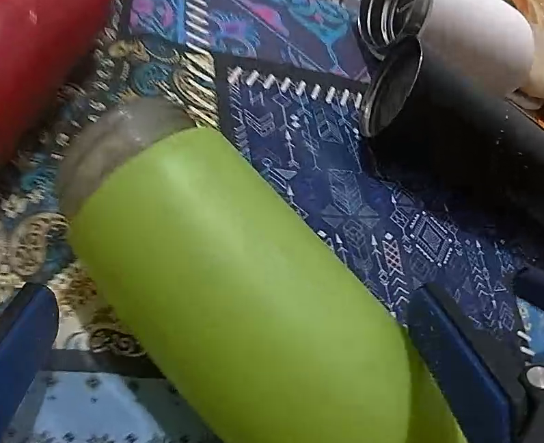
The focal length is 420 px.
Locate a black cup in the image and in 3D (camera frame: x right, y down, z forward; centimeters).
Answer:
[486,150], at (11.6, -3.4, 20.3)

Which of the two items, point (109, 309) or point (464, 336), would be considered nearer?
point (464, 336)

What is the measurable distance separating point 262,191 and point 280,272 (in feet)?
0.083

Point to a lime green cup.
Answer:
[267, 294]

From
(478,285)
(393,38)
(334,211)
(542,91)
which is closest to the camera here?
(334,211)

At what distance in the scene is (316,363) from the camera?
3.80 inches

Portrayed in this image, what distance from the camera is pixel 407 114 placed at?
0.193m

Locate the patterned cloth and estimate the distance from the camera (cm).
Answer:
(370,164), 22.5 cm

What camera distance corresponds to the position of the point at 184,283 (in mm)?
99

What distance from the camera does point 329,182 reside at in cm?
20.6

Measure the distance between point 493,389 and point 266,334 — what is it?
0.053 meters

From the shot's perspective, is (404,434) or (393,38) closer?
(404,434)

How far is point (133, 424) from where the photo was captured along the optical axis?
0.389 feet

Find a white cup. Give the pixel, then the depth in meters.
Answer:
(458, 20), 0.234 meters

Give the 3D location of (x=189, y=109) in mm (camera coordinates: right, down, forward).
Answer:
(-39, -52, 190)

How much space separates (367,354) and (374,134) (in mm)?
143

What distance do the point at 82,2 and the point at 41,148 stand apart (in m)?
0.062

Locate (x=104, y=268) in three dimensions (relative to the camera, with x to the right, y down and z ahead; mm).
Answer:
(-44, 13, 106)

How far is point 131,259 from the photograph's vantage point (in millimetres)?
101

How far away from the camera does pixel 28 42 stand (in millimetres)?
116

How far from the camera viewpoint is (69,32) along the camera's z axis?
0.136 meters
